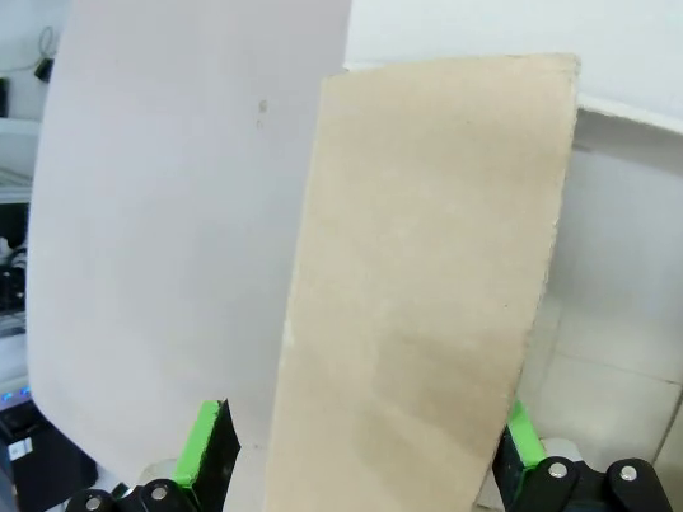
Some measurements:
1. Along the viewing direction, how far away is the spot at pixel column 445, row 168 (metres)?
0.153 metres
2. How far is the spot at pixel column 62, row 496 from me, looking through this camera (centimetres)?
162.5 centimetres
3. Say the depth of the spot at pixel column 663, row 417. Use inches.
9.3 inches
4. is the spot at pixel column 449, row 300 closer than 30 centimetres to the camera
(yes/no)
yes
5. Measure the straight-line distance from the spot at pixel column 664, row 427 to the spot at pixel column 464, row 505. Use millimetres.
193 millimetres
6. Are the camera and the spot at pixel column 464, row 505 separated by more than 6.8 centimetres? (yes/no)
yes
